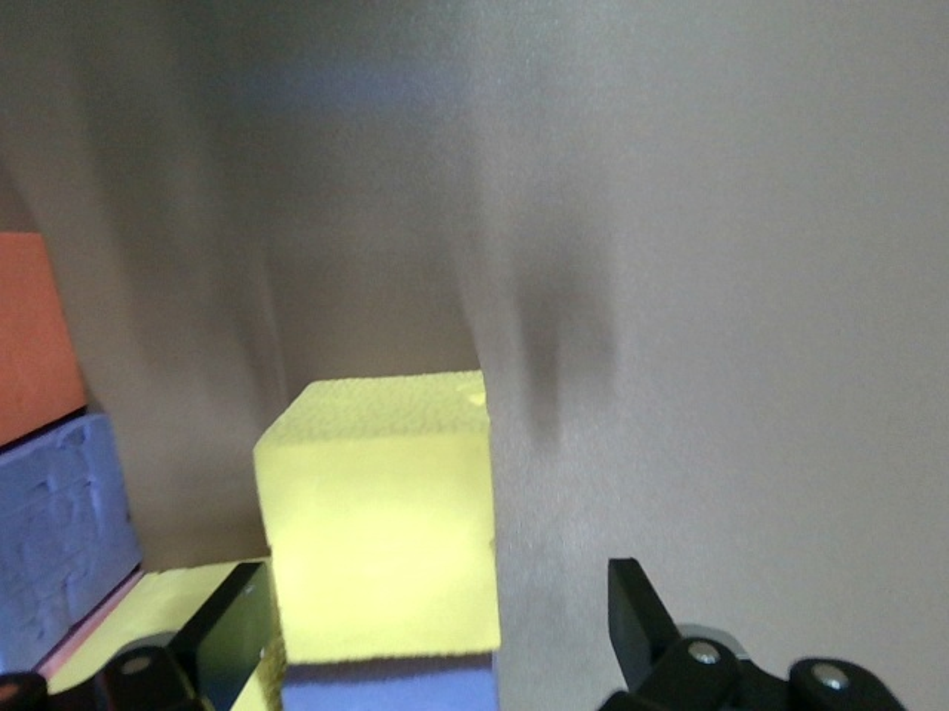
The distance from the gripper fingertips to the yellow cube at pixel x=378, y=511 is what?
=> 3.9 cm
